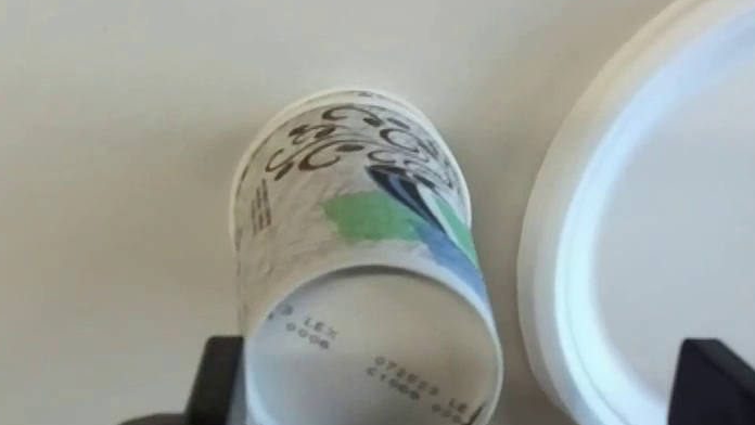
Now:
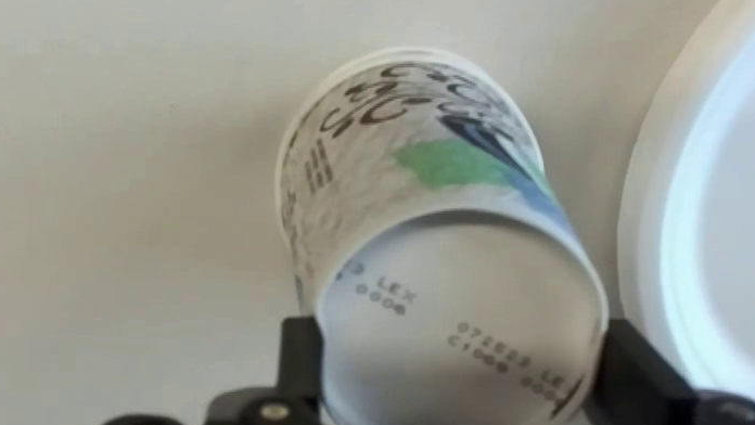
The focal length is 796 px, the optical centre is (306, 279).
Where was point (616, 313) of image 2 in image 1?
[516, 336]
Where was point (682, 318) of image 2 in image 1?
[574, 339]
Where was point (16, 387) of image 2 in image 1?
out of view
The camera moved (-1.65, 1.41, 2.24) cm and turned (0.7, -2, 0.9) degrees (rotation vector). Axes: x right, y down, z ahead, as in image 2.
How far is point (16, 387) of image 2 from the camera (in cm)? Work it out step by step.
Match in image 1: out of view, so can't triangulate
Depth ≈ 31.6 cm
